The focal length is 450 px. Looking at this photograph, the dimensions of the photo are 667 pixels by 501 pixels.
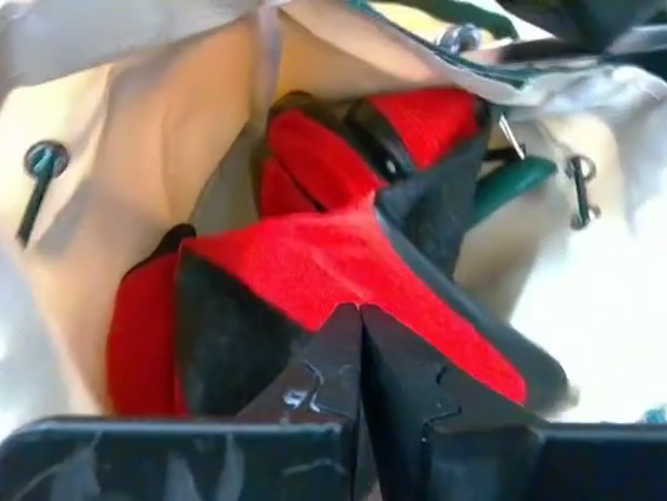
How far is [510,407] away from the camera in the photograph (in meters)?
0.061

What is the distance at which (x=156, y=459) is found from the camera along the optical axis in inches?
1.36

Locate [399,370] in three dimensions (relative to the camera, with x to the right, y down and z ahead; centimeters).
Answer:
(1.0, 1.9, 7.2)

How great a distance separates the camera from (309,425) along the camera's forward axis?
36 millimetres

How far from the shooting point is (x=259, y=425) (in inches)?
1.38

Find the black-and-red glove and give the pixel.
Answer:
(327, 279)

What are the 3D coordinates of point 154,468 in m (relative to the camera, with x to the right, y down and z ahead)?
(-0.014, 0.017, 0.035)

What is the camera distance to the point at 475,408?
2.37 inches

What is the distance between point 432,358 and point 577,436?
0.136 feet

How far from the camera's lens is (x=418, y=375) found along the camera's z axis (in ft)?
0.229

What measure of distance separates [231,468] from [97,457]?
1.1 centimetres

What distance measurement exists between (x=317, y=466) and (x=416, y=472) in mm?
34

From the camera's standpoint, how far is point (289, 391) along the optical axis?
0.065 metres

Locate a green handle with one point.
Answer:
(514, 177)

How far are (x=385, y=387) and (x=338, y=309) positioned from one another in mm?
28

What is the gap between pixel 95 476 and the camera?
0.035 meters
